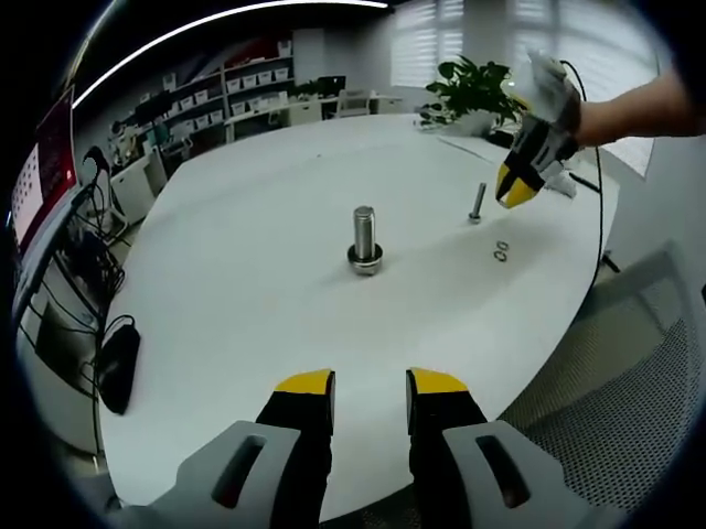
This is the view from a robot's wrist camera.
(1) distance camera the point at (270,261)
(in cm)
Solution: 25.9 cm
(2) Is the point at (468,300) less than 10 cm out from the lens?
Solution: nope
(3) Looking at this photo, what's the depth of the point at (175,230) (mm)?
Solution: 323 mm
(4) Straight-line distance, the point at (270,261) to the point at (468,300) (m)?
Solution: 0.222 m
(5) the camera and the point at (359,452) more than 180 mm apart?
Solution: nope
